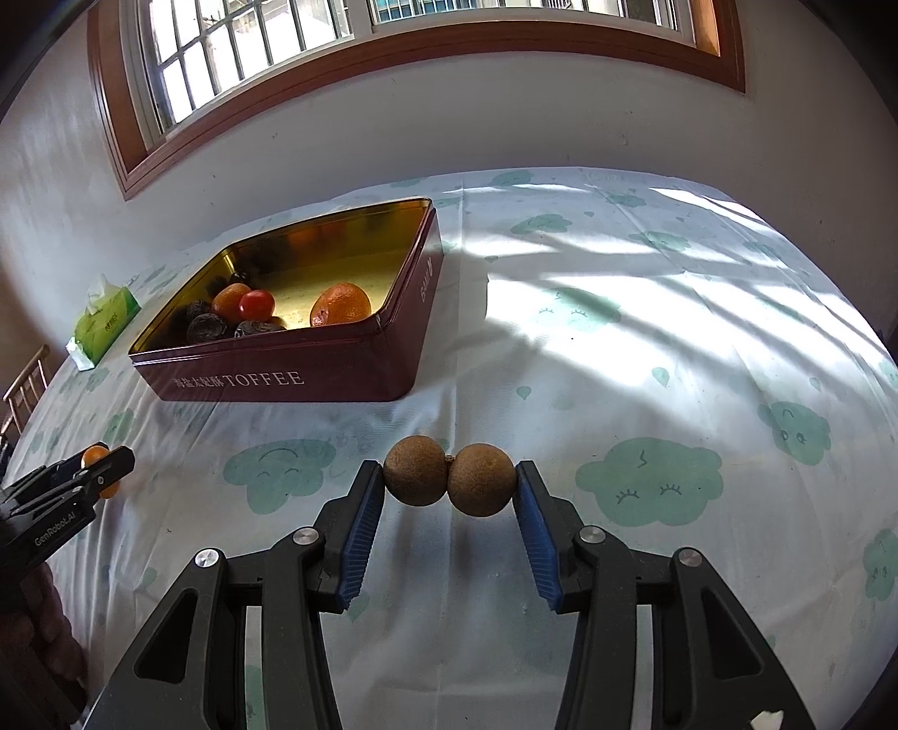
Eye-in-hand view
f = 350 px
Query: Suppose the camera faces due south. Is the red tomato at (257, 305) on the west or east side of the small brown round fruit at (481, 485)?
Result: East
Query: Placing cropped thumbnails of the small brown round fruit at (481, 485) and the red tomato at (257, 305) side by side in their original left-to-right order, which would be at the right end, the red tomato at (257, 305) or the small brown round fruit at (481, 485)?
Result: The small brown round fruit
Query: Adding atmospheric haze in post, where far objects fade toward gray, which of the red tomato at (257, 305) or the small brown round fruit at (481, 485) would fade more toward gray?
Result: The red tomato
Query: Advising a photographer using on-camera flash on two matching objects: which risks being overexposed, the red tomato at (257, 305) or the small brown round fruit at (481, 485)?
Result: The small brown round fruit
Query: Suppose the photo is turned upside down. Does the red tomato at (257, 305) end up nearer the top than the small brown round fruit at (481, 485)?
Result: No
